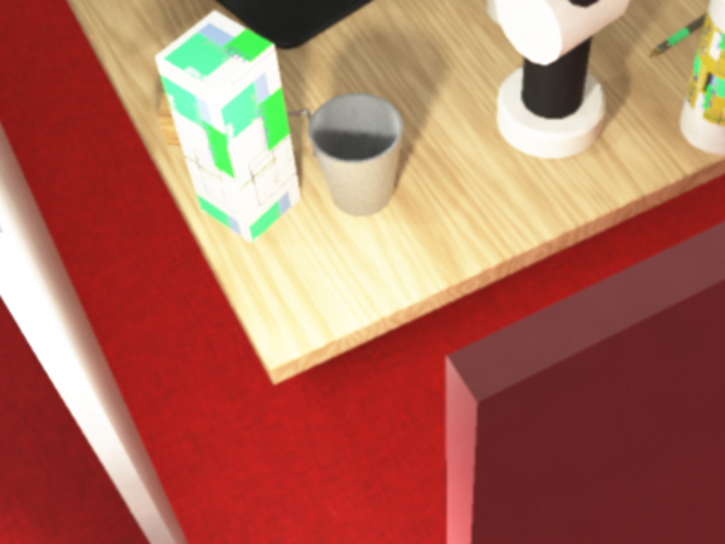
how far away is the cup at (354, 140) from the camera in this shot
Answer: approximately 1.060 meters
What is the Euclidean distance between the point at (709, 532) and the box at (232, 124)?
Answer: approximately 0.503 meters
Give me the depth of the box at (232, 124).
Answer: approximately 0.922 meters
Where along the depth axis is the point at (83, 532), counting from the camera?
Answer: approximately 1.556 meters
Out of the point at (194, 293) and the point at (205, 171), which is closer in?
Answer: the point at (205, 171)
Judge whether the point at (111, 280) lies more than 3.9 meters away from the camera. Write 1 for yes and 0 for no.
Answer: 0
